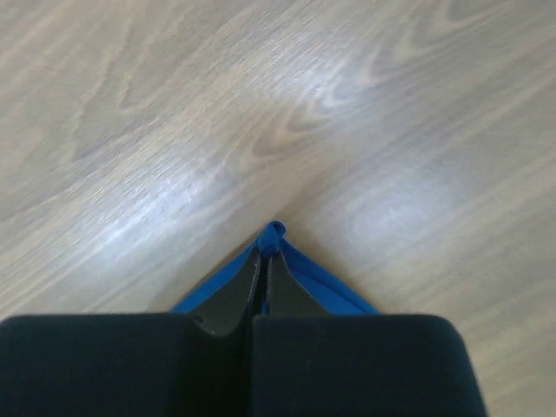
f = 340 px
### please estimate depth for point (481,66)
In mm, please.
171 mm

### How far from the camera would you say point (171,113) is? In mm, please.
179 mm

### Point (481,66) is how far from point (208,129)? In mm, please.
144 mm

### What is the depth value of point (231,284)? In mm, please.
101 mm

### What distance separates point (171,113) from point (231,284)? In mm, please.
115 mm

